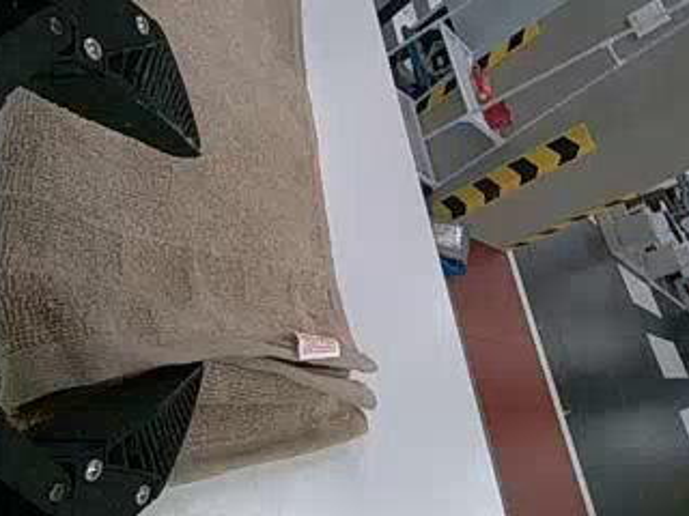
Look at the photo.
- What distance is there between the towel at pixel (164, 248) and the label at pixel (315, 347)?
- roughly 0.09 meters
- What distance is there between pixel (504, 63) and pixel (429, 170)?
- roughly 0.63 meters
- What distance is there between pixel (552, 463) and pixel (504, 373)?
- roughly 0.52 meters
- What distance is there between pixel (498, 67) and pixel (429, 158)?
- roughly 0.55 meters
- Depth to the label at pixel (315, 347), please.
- roughly 0.25 meters
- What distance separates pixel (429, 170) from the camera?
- roughly 2.32 meters
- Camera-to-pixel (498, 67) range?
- roughly 2.24 meters
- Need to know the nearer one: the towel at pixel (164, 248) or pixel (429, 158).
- the towel at pixel (164, 248)
